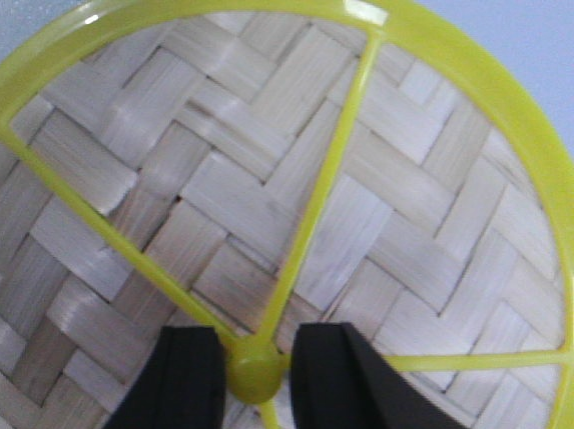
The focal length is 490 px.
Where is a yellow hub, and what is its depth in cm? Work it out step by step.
Position in the image: (254, 360)
Edges: (254, 336), (254, 403)
Apparent size = 403 - 336 = 67 px
Real size ≈ 1.6 cm
Distance from the camera = focal length × real size / apparent size = 490 × 1.6 / 67 = 11.7 cm
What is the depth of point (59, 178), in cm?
13.9
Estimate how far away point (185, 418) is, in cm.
8.3
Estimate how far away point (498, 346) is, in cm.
14.6
